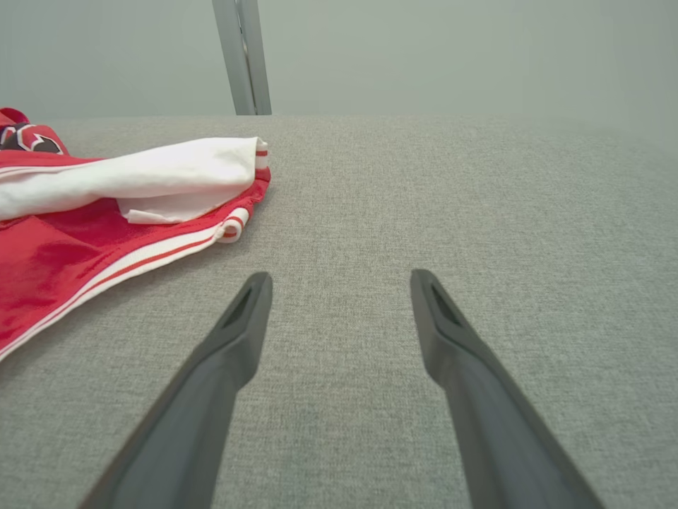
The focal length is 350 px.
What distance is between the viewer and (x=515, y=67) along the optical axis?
24.73 inches

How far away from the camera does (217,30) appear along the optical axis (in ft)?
1.95

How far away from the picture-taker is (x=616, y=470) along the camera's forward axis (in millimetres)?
127

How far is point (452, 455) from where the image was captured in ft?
0.43

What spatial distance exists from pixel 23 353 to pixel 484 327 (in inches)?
8.61

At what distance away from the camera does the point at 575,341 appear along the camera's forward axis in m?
0.16

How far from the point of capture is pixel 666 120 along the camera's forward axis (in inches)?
26.80

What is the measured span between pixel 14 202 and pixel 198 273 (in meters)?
0.10

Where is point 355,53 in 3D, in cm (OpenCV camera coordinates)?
(3.0, -36.3, 62.1)

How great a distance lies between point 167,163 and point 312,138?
15.2 centimetres

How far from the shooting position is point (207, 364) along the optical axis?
0.07 metres

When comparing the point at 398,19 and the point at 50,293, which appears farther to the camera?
the point at 398,19

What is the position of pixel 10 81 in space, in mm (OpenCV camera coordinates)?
(-658, -347, 643)

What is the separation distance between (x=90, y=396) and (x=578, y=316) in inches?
9.01

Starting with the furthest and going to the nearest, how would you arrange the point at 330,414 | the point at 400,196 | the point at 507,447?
the point at 400,196 > the point at 330,414 > the point at 507,447

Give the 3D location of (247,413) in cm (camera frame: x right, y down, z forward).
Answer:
(-3.7, 6.5, 13.9)

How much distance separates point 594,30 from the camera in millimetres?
583

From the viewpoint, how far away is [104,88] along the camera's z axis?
0.66 meters

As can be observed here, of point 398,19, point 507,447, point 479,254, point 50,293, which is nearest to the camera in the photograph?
point 507,447

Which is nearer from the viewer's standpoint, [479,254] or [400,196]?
[479,254]

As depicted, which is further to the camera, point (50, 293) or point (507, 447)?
point (50, 293)

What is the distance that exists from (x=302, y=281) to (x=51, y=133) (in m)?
0.23

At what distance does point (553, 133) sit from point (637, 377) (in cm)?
26.9
